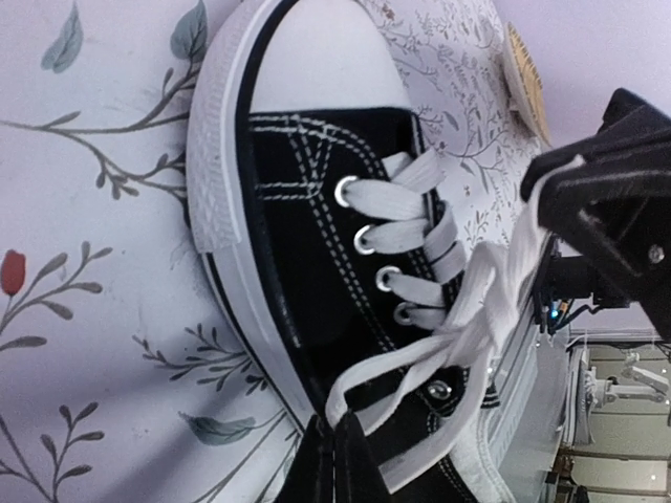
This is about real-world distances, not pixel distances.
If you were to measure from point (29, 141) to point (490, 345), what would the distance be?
5.68 inches

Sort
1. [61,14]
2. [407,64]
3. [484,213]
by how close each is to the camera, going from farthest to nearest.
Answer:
1. [484,213]
2. [407,64]
3. [61,14]

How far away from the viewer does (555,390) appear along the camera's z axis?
1.746 feet

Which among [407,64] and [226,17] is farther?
[407,64]

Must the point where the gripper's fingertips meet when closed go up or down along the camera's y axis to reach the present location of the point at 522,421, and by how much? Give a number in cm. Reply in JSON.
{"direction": "down", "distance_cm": 16.0}

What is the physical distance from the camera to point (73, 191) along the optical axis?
0.256 feet

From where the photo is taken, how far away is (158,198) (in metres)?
0.10

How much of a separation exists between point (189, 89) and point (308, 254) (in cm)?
6.8

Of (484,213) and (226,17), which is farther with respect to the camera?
(484,213)

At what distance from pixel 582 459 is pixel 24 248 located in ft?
19.20

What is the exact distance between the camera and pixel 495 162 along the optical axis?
32.2cm

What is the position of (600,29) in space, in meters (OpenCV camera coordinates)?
(0.458, -0.372, 0.414)

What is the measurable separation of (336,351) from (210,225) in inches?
2.08

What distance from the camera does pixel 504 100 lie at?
0.39 meters

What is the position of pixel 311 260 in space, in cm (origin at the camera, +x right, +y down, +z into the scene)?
(-0.6, 0.4, 10.0)

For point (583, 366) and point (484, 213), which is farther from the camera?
point (583, 366)

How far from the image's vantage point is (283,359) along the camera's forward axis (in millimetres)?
98

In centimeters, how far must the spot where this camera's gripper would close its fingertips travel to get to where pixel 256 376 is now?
3.5

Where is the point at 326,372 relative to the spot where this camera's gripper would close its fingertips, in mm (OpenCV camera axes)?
(-2, -14, 9)

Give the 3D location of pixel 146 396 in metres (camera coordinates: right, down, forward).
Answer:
(-0.054, 0.043, 0.087)

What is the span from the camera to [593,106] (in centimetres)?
48.7

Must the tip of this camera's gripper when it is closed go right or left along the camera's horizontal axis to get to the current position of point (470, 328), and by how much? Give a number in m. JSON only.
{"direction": "right", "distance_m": 0.043}

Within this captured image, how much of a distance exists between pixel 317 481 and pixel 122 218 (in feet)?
0.27

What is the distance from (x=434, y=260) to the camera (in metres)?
0.12

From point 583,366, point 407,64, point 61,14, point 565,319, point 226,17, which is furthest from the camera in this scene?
point 583,366

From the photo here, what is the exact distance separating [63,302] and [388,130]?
108 mm

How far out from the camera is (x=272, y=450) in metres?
0.12
